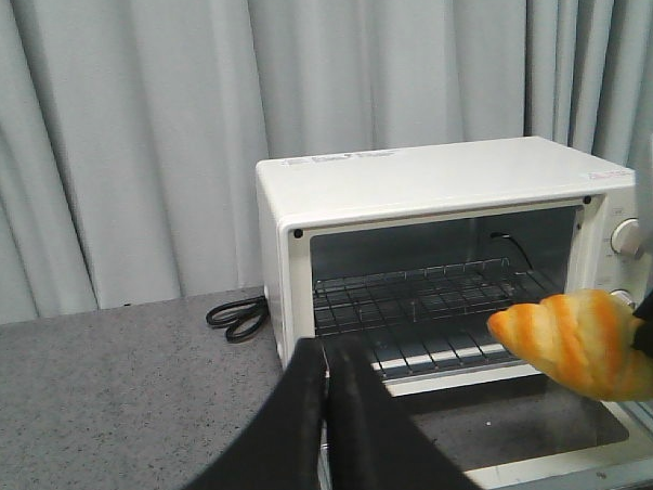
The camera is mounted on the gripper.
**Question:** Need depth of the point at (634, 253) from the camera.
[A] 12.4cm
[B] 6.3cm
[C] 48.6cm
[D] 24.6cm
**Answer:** C

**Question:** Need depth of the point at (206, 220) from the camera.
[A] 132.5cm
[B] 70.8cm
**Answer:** B

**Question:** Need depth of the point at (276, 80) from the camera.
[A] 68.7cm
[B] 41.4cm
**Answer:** A

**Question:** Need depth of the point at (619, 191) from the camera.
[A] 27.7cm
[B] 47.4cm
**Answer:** B

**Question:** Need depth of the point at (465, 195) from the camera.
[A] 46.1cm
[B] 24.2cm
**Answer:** A

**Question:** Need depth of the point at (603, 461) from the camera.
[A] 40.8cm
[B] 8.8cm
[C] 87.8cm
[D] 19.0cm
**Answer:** A

